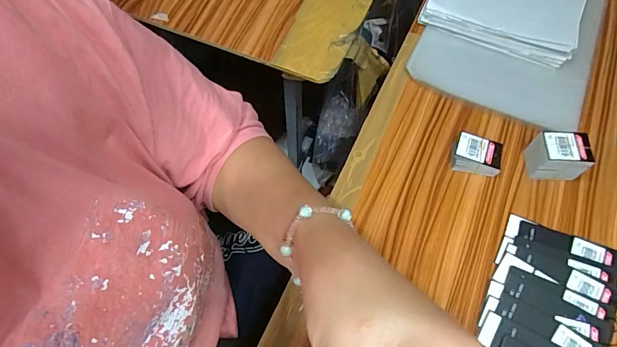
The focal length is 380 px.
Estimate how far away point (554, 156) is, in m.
0.426
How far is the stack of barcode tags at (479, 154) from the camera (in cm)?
46.2
